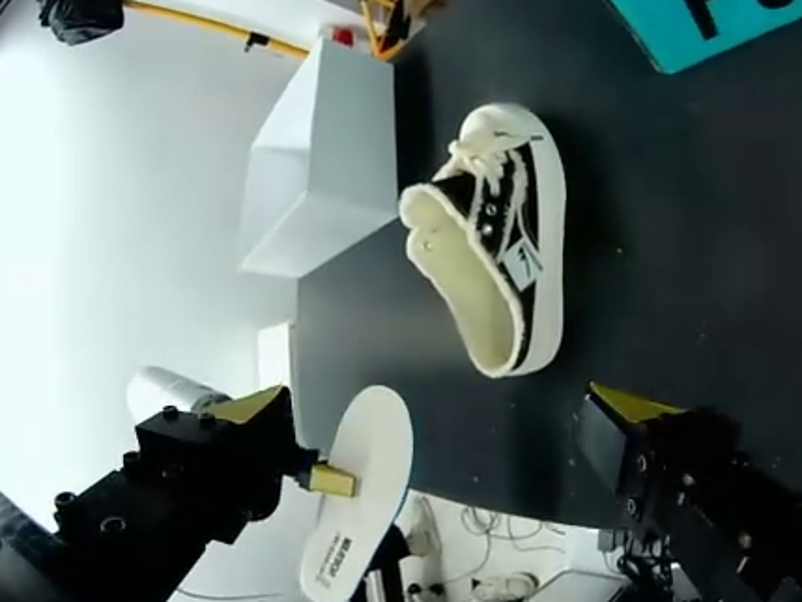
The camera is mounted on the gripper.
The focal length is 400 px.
Comparing how far the insole at (354, 513) and the white box at (328, 156) are from the camera, the farther is the white box.
The breadth of the shoe at (494, 251) is about 13.6 centimeters.
The longest visible dimension of the shoe at (494, 251) is 24.3 centimeters.
